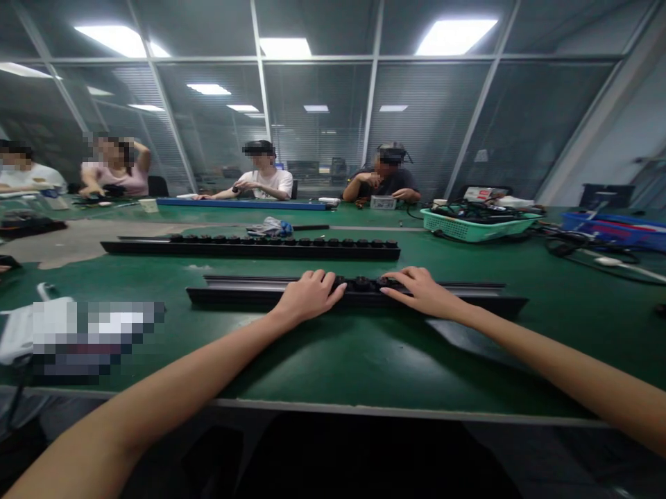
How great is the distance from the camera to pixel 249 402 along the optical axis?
9.12 inches

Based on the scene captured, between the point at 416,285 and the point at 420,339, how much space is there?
108 mm

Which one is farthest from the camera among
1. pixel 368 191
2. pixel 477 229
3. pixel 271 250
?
pixel 368 191

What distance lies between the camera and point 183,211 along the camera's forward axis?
1.515 meters

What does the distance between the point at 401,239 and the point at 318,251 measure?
356mm

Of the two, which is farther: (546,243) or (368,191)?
(368,191)

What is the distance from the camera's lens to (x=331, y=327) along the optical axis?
1.145 feet

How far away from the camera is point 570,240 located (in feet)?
2.640

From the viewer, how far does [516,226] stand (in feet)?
2.763

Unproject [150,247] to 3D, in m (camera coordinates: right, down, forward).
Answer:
(-0.551, -0.009, 0.643)

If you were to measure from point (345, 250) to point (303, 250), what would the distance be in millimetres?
126

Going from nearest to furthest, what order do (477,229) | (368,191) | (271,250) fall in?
(271,250) → (477,229) → (368,191)

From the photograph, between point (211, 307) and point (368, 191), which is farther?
point (368, 191)

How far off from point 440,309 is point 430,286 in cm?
5.2

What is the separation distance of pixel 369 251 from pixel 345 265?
4.01 inches

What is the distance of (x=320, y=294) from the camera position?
0.351 m

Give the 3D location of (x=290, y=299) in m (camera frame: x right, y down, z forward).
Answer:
(-0.066, 0.105, 0.334)

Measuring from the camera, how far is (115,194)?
1.684 meters

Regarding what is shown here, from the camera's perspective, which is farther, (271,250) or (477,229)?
(477,229)

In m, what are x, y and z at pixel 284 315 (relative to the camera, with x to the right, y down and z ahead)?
(-0.072, 0.131, 0.316)

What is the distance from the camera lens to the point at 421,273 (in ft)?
1.287

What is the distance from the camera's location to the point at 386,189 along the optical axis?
5.706ft

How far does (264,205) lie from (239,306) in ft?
3.742
